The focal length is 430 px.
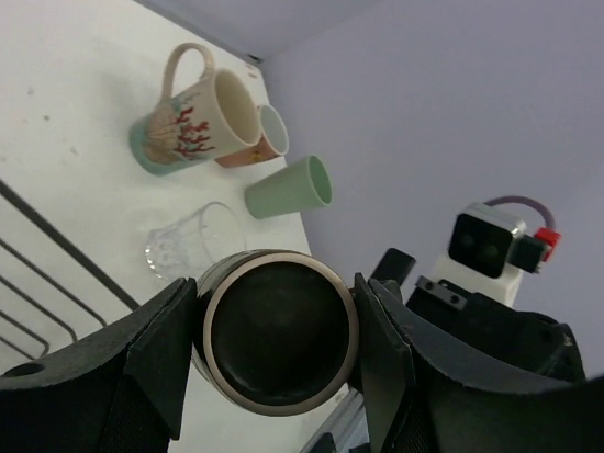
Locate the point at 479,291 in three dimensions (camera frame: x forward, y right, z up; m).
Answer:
(0.304, 0.126, -0.046)

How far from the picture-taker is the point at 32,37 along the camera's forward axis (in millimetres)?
430

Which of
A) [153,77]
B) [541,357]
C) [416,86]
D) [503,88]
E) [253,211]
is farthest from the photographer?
[416,86]

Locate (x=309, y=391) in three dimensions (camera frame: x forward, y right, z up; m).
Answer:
(0.123, 0.002, -0.048)

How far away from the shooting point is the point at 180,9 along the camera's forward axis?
0.70m

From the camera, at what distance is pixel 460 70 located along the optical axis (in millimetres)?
807

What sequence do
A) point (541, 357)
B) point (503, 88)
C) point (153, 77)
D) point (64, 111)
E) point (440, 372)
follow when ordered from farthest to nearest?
point (503, 88) → point (153, 77) → point (64, 111) → point (541, 357) → point (440, 372)

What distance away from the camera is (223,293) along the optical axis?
0.394ft

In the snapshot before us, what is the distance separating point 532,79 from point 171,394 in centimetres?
84.0

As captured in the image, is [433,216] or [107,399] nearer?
[107,399]

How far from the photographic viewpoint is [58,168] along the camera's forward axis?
41.4 centimetres

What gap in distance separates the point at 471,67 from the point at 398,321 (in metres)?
0.82

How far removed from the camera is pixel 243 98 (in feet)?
1.72

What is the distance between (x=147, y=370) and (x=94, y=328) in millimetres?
356

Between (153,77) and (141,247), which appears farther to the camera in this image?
(153,77)

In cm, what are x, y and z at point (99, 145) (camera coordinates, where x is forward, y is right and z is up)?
(46.7, -22.2, 8.9)

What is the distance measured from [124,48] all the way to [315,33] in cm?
48.0

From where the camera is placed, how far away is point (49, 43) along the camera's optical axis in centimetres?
44.7

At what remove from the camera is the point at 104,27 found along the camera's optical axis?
0.53 metres

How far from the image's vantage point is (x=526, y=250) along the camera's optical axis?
0.29 meters

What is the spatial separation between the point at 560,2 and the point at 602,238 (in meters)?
0.41

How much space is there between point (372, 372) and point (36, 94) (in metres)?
0.45

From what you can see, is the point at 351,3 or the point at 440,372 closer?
the point at 440,372
